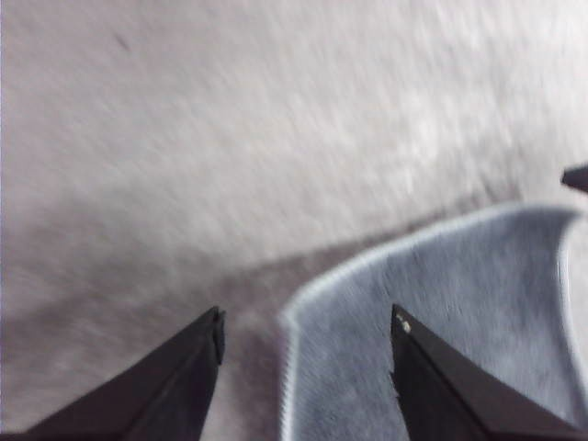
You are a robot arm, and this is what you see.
Using depth, how far is the spot at pixel (407, 166) from the spot at pixel (12, 25), in centimetres? Tell me briefly.
About 18.9 centimetres apart.
Is the spot at pixel (274, 299) nearer the camera than the spot at pixel (457, 130) is?
Yes
How far away from the viewer does the spot at pixel (407, 166) sit, in centimetres? Answer in a sentence.
The depth is 24.1 centimetres.
What's the distance to the spot at pixel (314, 62) from the camera position, in centimetres? Tell me briefly.
Close to 21.3 centimetres.
Please report the distance between the lens and the spot at pixel (317, 76). In centimetres, please. Answer in a sentence.
I'd say 21.2 centimetres.
